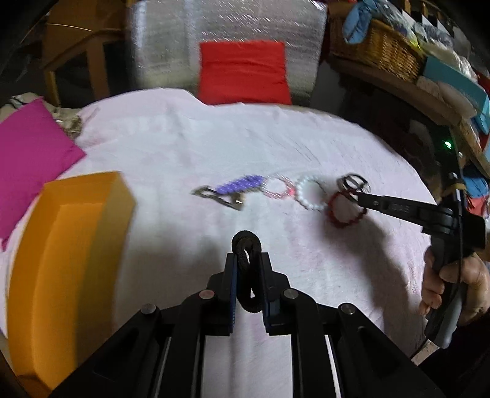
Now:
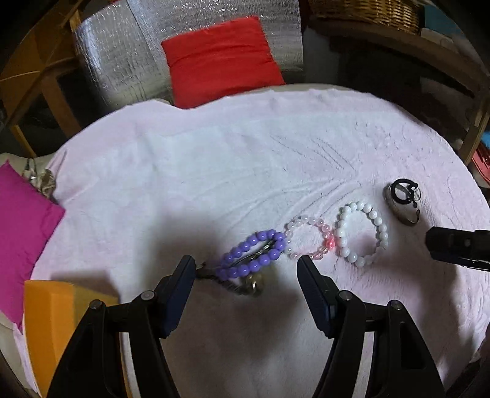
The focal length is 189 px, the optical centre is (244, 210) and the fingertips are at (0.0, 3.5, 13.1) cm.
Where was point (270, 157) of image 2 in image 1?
[264, 146]
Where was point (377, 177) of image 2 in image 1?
[335, 170]
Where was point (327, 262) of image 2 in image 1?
[287, 201]
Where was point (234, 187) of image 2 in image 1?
[236, 155]
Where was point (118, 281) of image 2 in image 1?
[138, 194]
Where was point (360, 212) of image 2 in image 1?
[315, 182]
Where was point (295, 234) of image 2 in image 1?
[270, 182]
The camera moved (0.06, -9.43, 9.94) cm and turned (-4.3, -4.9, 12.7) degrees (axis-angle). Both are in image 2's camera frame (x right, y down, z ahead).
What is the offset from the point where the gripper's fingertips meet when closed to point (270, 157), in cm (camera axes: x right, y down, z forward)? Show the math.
Same point in image 1: (264, 146)
Lens distortion: too large to triangulate
Estimated depth ≈ 25.0 cm
Right of the camera ≈ 3.6 cm
Down from the camera ≈ -7.3 cm
From the fingertips = (right, down, depth) − fingertips = (3.6, -7.3, 25.0) − (0.0, 3.5, 13.1) = (3.6, -10.8, 11.9) cm
If I closed now, would that point be between the fingertips? no
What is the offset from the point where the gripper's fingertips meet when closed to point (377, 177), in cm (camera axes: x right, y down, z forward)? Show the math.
Same point in image 1: (335, 170)
Lens distortion: noticeable, but triangulation still works here
Without the rotation = (335, 170) rotated by (4.3, 4.9, -12.7) degrees = (344, 130)
Shift in y = 130 − 177 = -47 px
Pixels from centre = 130 − 210 = -80 px
Depth = (focal length × move down − pixels from centre × move ahead) ÷ shift = (189 × (-9.43) − (-80) × 9.94) ÷ (-47) = (-1782.27 − (-795.2)) ÷ (-47) = -987.07 ÷ (-47) = 21.0 cm
Right of the camera ≈ 18.3 cm
Down from the camera ≈ -4.6 cm
From the fingertips = (right, down, depth) − fingertips = (18.3, -4.6, 21.0) − (0.0, 3.5, 13.1) = (18.3, -8.1, 7.9) cm
If I closed now, would that point be between the fingertips? no
